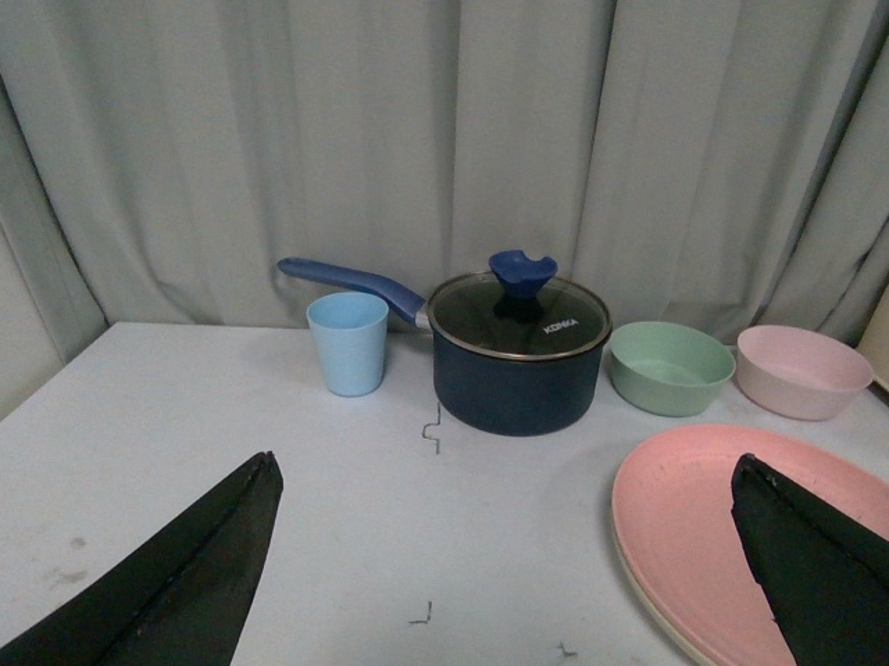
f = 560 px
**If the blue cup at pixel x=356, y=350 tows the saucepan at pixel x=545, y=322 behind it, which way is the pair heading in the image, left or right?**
left

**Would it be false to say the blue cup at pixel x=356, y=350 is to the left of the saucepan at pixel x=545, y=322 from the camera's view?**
no

